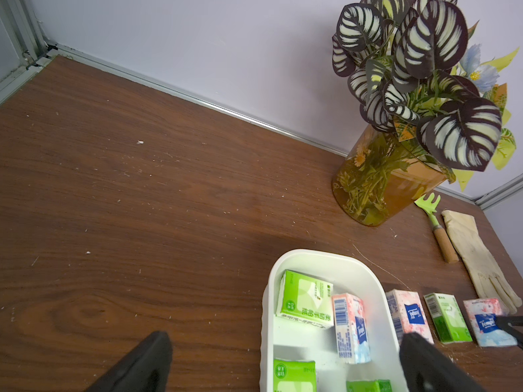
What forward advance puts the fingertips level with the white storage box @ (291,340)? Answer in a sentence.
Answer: In the pointing direction, the distance still to close between the jaws and the white storage box is 12.4 cm.
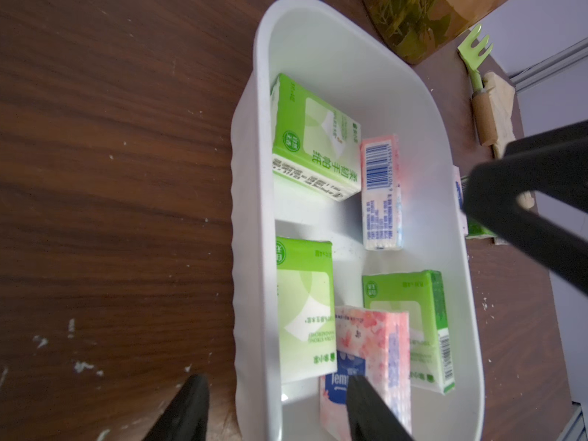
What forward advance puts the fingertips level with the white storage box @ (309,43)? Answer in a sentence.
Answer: In the pointing direction, the distance still to close between the jaws and the white storage box is 11.6 cm.
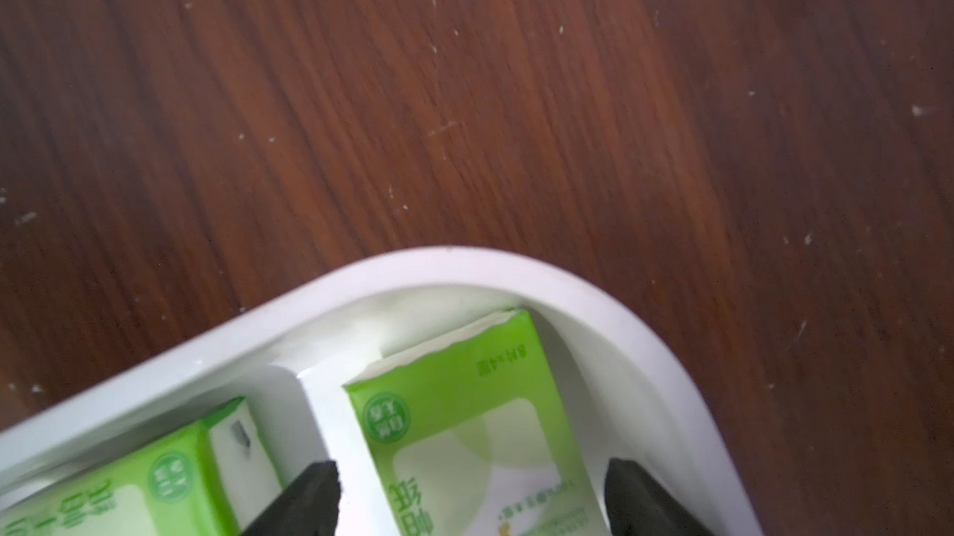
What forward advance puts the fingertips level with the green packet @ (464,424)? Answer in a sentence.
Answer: In the pointing direction, the distance still to close between the jaws and the green packet @ (464,424) is 1.1 cm.
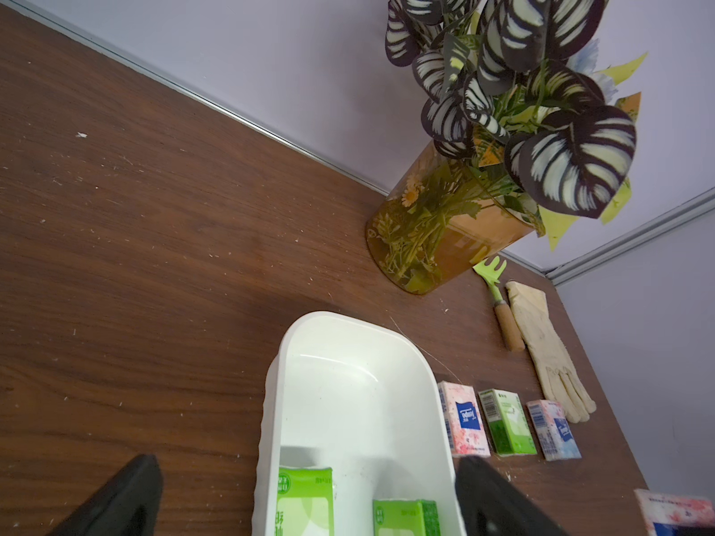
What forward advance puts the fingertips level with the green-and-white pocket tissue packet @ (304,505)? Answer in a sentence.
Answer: In the pointing direction, the distance still to close between the jaws and the green-and-white pocket tissue packet @ (304,505) is 6.8 cm.
